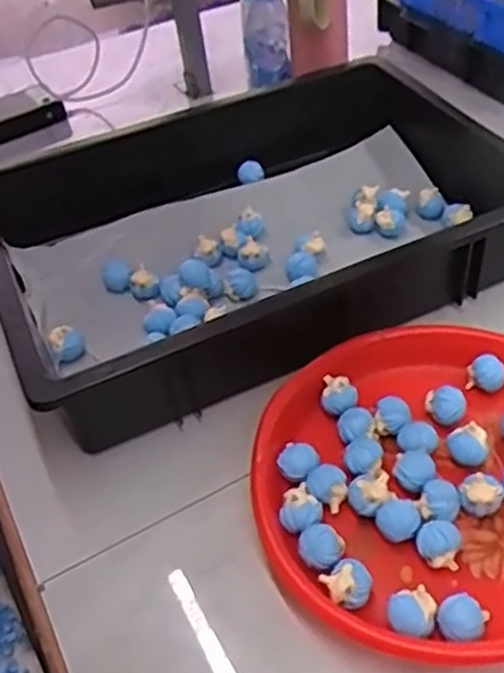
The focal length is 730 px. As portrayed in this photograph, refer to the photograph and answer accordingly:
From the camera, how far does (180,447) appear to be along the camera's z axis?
556 millimetres

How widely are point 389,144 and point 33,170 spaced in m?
0.366

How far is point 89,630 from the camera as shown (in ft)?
1.524

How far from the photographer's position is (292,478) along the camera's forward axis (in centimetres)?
49.4

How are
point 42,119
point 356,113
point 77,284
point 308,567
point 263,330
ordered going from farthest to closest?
point 42,119, point 356,113, point 77,284, point 263,330, point 308,567

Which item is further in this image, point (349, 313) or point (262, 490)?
point (349, 313)

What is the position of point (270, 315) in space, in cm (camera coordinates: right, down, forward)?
(1.3, -1.5, 51.1)

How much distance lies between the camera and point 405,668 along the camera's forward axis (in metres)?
0.412

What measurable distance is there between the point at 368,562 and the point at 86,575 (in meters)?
0.184

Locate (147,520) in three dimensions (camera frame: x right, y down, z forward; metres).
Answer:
(-0.071, 0.126, 0.508)

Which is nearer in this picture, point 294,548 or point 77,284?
point 294,548

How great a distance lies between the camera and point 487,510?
46.7cm

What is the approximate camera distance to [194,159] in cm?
73.5

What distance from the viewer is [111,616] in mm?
467

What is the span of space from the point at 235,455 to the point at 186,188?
0.314m

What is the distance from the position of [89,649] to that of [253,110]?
526mm

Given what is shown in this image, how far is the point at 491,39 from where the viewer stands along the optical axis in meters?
0.830

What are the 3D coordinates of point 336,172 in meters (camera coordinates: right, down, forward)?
(0.090, -0.175, 0.769)

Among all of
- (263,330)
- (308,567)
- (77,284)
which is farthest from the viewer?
(77,284)

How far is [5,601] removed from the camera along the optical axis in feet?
4.090

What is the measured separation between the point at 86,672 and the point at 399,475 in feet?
0.750

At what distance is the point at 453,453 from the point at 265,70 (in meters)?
0.547

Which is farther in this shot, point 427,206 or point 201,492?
point 427,206
